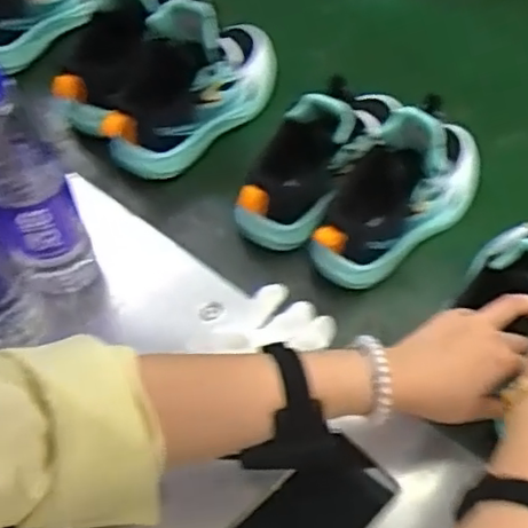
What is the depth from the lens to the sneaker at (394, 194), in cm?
63.9
